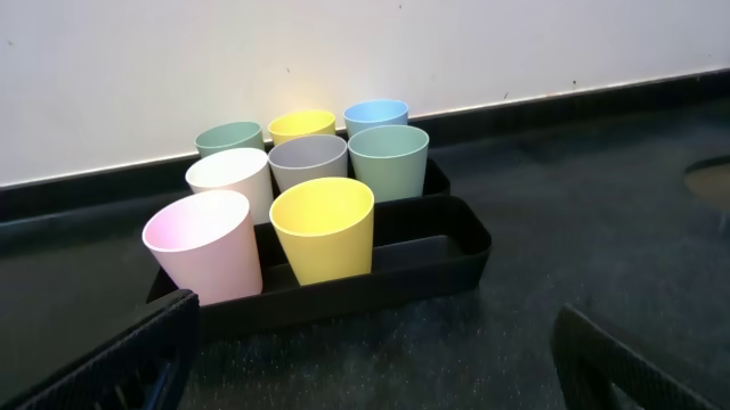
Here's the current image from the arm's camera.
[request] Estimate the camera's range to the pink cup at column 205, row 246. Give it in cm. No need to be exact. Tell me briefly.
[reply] Roughly 25 cm.
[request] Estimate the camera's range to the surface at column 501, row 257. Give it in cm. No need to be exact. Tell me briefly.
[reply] Roughly 33 cm.
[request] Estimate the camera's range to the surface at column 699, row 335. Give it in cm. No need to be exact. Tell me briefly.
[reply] Roughly 25 cm.
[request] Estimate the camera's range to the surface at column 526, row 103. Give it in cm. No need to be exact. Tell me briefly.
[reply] Roughly 53 cm.
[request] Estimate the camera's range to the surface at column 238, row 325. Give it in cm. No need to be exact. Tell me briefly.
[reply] Roughly 28 cm.
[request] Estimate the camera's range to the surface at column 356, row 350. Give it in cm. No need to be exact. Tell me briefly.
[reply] Roughly 27 cm.
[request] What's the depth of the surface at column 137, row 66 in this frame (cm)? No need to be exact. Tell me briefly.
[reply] 46 cm or so.
